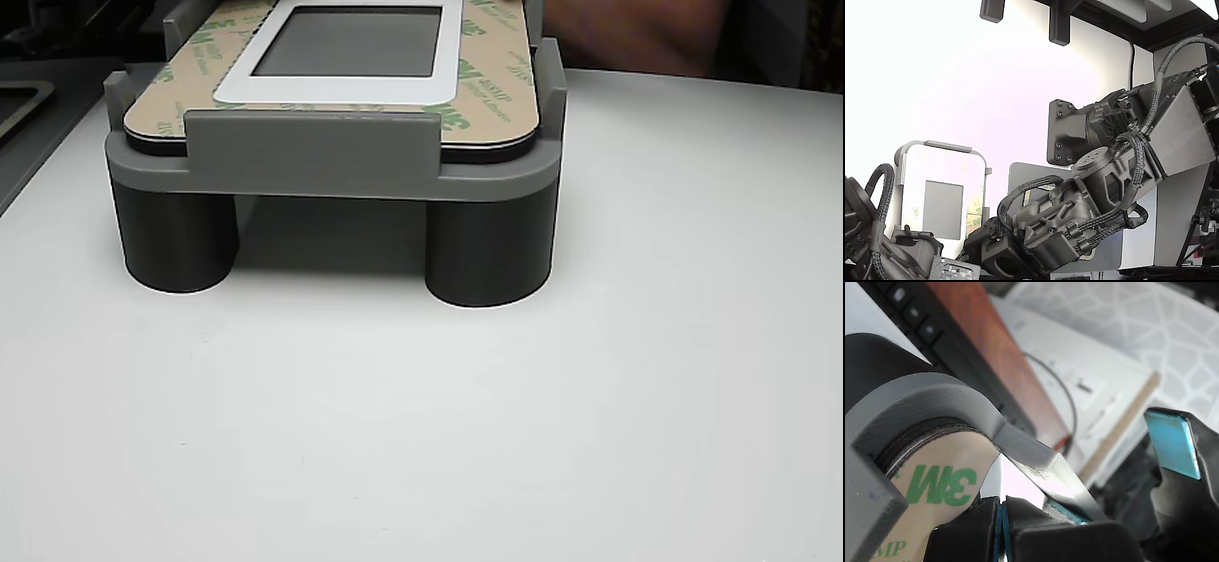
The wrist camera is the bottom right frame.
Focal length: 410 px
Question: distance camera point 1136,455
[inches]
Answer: 81.0 in

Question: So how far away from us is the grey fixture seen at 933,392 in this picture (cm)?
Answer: 9.8 cm

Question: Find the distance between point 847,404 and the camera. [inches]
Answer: 3.7 in

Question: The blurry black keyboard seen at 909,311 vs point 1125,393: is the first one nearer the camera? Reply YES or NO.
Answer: YES

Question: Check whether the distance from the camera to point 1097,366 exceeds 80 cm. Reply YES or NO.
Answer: YES

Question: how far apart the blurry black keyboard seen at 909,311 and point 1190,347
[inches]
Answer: 72.8 in

